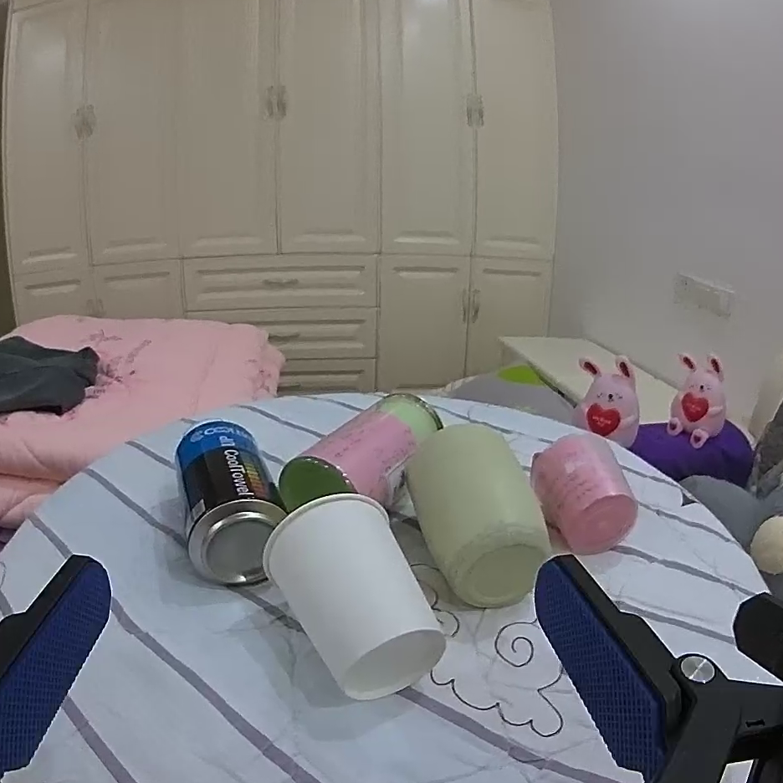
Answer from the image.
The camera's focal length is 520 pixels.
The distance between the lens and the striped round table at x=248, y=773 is 17.6 cm.
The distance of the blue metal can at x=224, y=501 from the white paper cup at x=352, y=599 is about 9.8 cm.
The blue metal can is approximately 5.5 cm in width.
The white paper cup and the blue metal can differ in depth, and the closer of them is the white paper cup.
